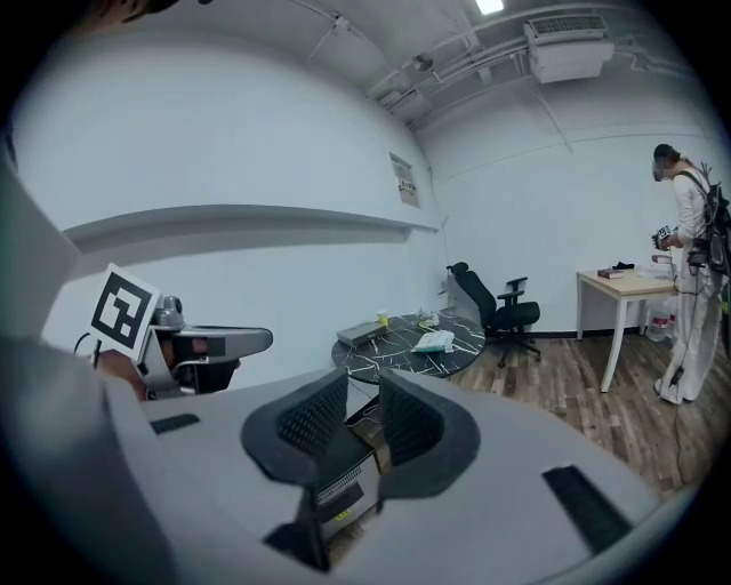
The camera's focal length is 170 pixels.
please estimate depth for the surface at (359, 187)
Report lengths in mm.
Its depth is about 1094 mm.
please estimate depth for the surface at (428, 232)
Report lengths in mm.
Its depth is about 1933 mm.
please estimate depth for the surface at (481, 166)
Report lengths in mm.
Its depth is about 1570 mm.
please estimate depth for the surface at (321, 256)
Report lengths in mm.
Its depth is about 1039 mm.
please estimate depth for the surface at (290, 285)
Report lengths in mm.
Its depth is about 891 mm.
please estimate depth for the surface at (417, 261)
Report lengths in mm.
Its depth is about 1692 mm.
